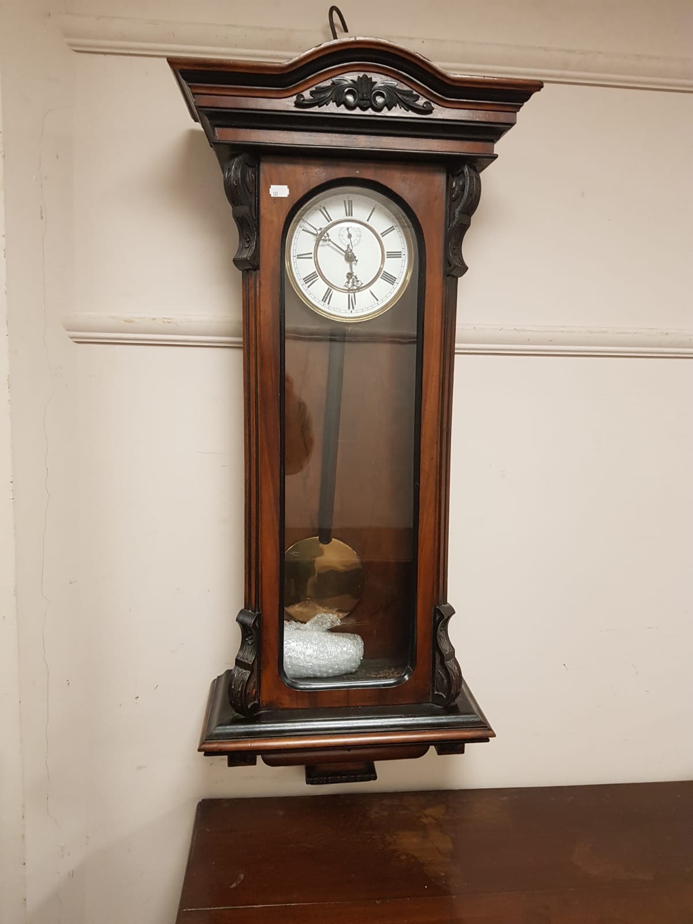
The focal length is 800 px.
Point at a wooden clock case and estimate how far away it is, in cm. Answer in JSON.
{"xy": [441, 193], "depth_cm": 110.8}
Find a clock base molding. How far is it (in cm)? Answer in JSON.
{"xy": [340, 734], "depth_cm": 112.2}
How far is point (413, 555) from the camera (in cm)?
116.3
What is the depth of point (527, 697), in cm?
145.2
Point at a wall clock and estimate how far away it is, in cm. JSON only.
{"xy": [346, 394], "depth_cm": 117.0}
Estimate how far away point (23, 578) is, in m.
1.22
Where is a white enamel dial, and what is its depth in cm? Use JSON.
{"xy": [349, 253], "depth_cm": 113.0}
